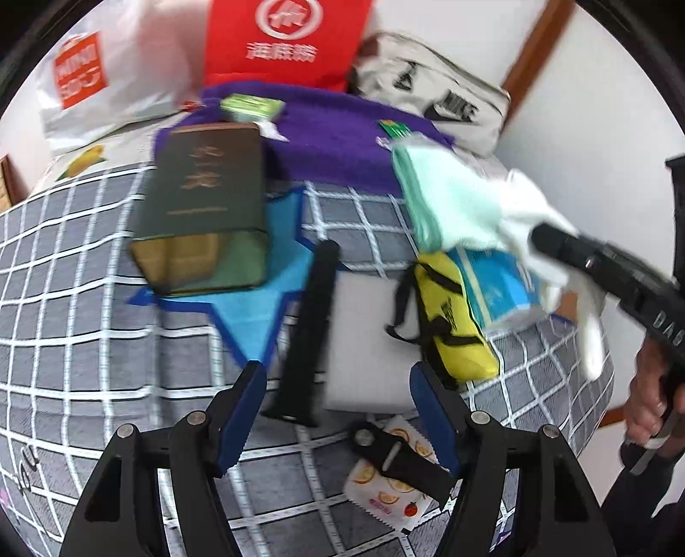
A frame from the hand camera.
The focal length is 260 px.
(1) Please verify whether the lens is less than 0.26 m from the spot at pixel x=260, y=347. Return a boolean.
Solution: True
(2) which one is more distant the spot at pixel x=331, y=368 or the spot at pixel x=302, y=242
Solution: Comparing how far the spot at pixel x=331, y=368 and the spot at pixel x=302, y=242 are from the camera, the farther is the spot at pixel x=302, y=242.
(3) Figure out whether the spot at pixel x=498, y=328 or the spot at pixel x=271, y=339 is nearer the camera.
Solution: Of the spot at pixel x=271, y=339 and the spot at pixel x=498, y=328, the camera is closer to the spot at pixel x=271, y=339.
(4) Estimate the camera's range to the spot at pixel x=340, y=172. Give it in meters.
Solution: The distance from the camera to the spot at pixel x=340, y=172 comes out to 0.229 m.
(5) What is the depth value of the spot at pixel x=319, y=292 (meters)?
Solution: Along the camera's viewing axis, the spot at pixel x=319, y=292 is 0.180 m out.
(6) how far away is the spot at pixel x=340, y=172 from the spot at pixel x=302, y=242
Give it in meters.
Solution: The distance from the spot at pixel x=302, y=242 to the spot at pixel x=340, y=172 is 0.086 m.
